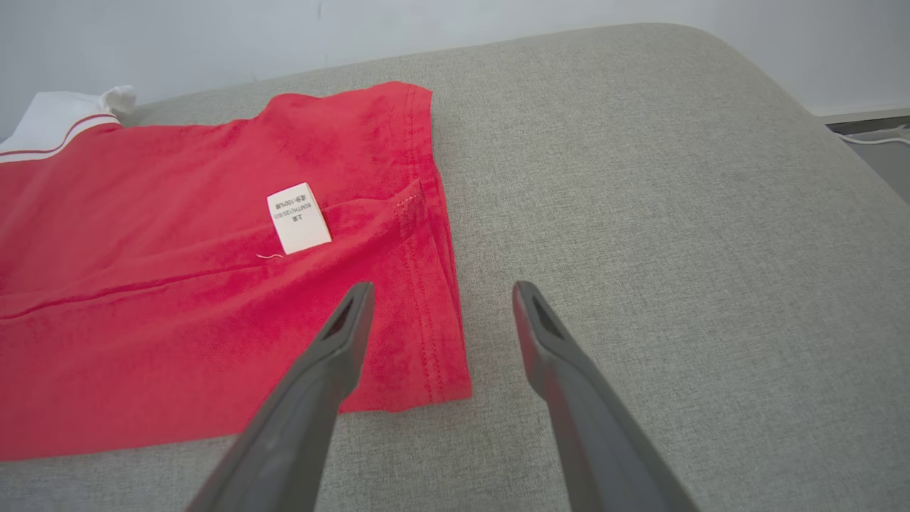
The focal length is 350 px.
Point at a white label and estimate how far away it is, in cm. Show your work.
Position in the image: (296, 216)
Endpoints: (287, 189), (308, 247)
Apparent size = sqrt((308 - 287)**2 + (247 - 189)**2) = 62 px
Physical size ~ 3.1 cm
Depth = focal length * physical size / apparent size = 350 * 3.1 / 62 = 17.5 cm
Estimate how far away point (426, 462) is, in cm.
14.6
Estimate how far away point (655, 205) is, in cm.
20.5
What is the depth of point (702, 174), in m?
0.217
